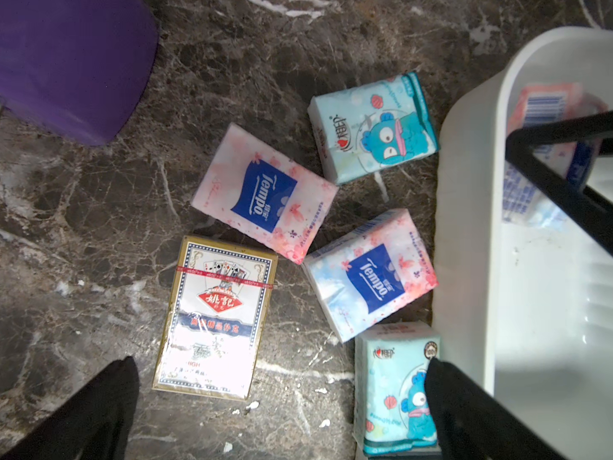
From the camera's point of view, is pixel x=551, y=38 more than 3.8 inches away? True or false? True
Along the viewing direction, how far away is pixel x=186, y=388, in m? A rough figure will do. It's about 0.17 metres away.
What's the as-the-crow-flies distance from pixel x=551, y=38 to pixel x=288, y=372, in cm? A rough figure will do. I get 24 centimetres.
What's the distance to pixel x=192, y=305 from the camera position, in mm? About 168 millimetres.
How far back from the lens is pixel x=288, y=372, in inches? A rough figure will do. Around 8 inches.
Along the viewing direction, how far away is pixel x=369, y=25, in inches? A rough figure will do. 8 inches.
